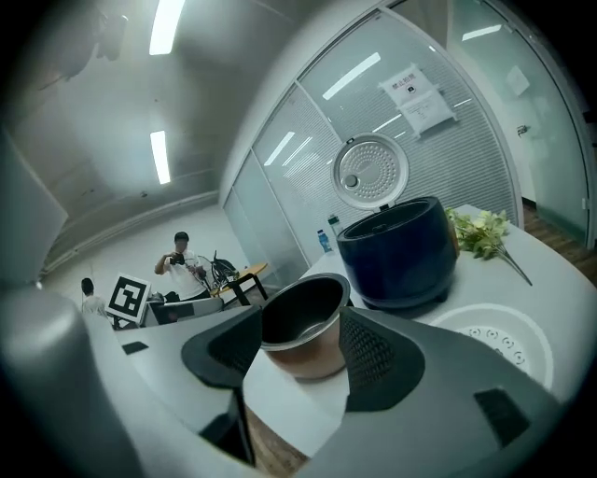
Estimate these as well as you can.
Question: Point to a pot. If something is missing from the image, reply "missing".
Answer: x=302, y=327

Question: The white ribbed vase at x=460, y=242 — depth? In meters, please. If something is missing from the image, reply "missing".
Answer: missing

Question: Checking: how far is the point at x=256, y=177 from my camera right now? In meters, please.
Answer: 1.99 m

Question: The point at x=239, y=266: how much farther than the point at x=258, y=252? In meters, please.
Answer: 0.50 m

